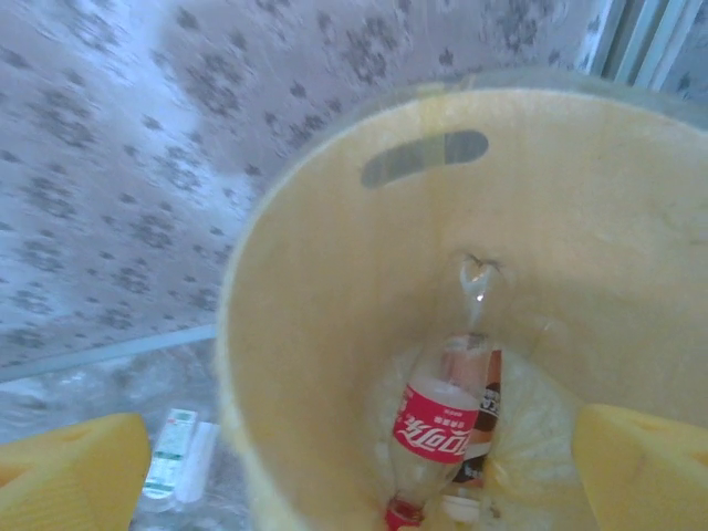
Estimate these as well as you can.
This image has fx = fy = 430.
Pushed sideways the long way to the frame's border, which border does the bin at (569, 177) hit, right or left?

Left.

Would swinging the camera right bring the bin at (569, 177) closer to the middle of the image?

Yes.

